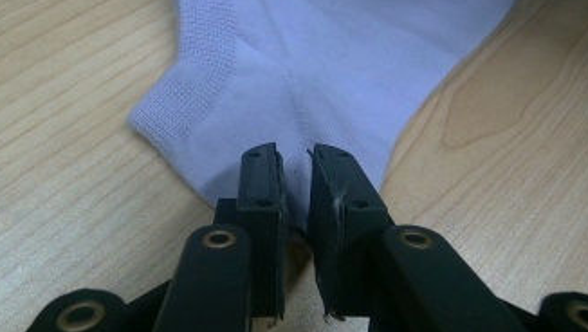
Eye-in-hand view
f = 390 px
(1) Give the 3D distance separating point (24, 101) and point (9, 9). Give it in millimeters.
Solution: 39 mm
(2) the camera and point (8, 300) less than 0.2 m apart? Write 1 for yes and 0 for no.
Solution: 1
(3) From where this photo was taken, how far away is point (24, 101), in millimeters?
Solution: 113 mm
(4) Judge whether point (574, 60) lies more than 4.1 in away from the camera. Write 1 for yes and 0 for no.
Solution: 1
